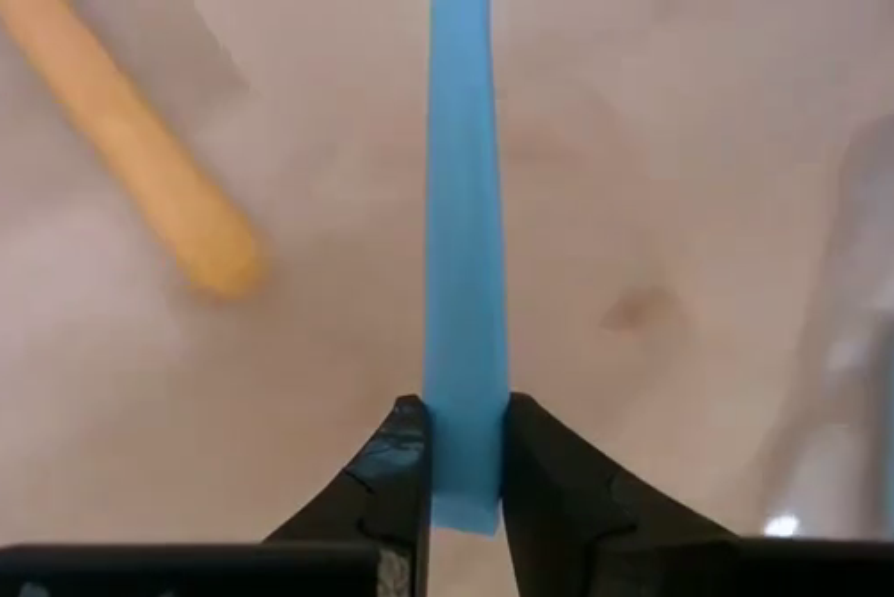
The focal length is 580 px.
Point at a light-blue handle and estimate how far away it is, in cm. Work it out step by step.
Position in the image: (467, 327)
Edge pixels: (428, 267), (503, 267)
Size in pixels = 503 - 428 = 75 px
Physical size ≈ 1.3 cm
Distance = focal length * physical size / size in pixels = 580 * 1.3 / 75 = 10.1 cm
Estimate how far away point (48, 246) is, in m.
0.14
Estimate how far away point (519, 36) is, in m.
0.16
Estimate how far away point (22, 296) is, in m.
0.13
